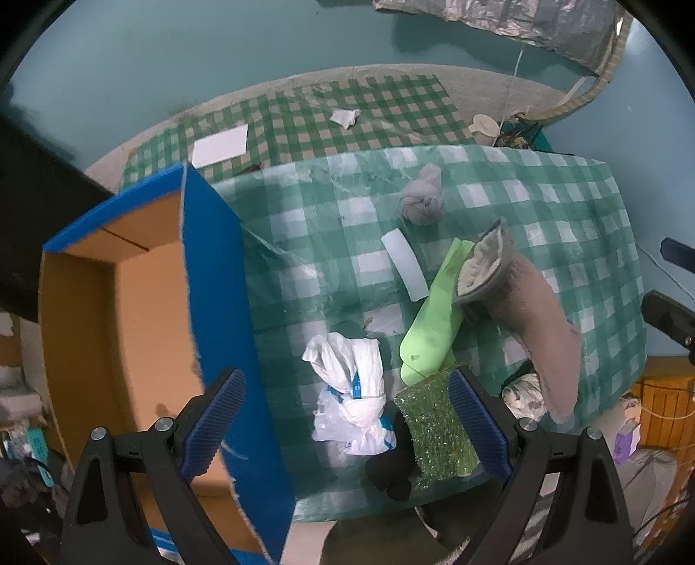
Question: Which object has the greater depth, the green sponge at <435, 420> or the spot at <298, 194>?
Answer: the spot at <298, 194>

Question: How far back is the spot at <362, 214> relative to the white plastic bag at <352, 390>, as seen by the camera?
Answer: around 2.3 in

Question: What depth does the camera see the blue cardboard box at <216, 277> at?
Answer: around 6.8 in

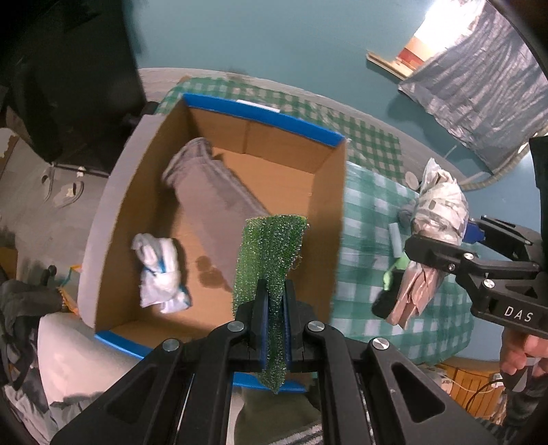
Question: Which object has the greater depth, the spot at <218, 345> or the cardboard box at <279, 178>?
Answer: the cardboard box at <279, 178>

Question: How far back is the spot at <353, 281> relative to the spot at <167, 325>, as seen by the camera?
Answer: around 2.9 in

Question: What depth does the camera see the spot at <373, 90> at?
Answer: around 27.0 in

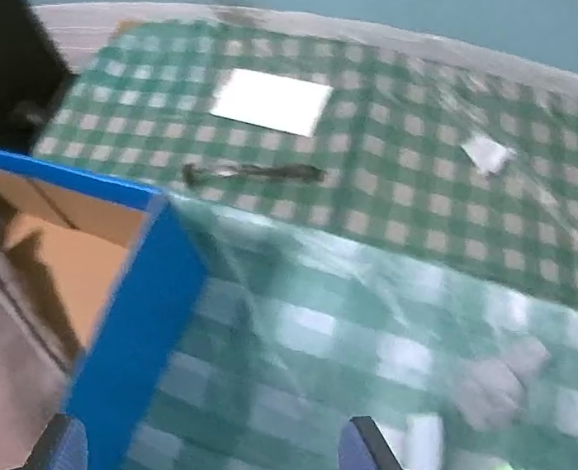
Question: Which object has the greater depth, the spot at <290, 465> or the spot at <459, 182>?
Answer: the spot at <459, 182>

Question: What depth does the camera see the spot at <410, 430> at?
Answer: around 11.6 in

